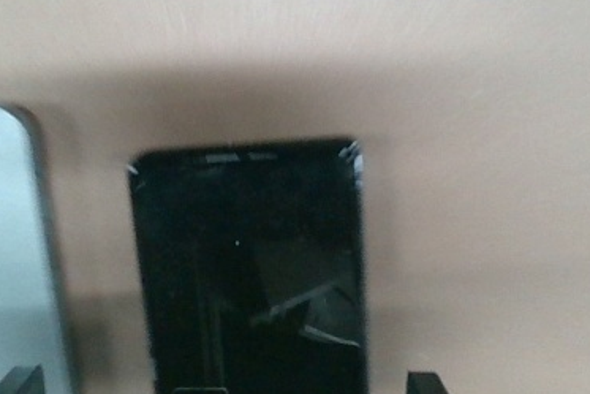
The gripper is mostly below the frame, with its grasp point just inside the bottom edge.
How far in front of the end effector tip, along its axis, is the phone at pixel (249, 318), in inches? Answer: I'd say 1.4 inches.
